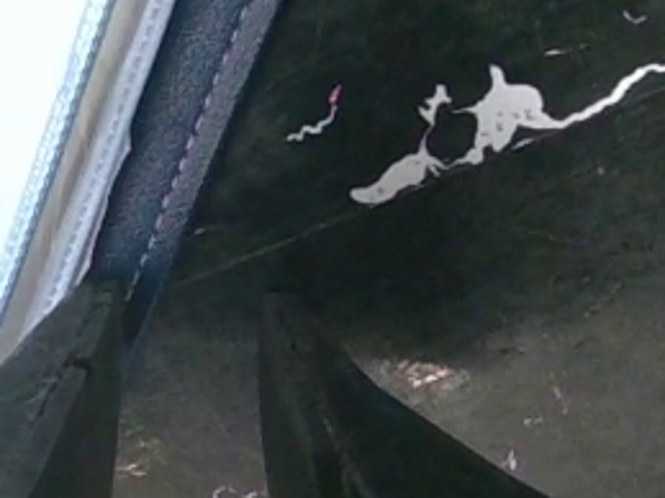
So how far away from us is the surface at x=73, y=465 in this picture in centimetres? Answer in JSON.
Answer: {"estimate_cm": 9.8}
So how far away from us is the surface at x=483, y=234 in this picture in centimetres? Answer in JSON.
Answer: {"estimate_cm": 14.6}
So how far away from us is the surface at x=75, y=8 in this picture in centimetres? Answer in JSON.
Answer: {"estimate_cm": 12.3}
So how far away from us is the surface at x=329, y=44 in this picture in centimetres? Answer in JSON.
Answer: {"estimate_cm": 13.7}
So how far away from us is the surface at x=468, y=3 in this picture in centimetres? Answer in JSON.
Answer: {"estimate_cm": 13.4}
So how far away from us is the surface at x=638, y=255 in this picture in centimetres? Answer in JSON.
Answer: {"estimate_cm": 14.7}
